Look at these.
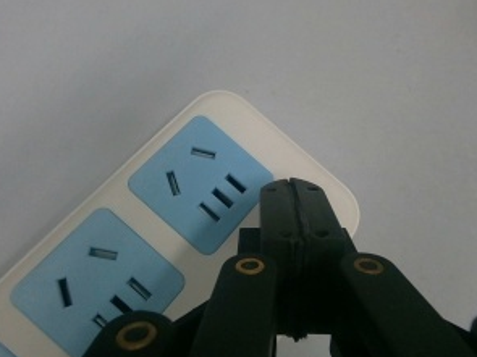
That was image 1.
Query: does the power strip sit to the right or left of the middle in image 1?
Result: Left.
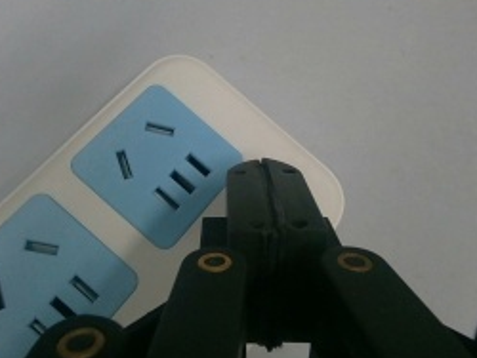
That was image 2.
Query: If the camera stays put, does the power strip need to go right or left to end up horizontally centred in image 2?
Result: Right.
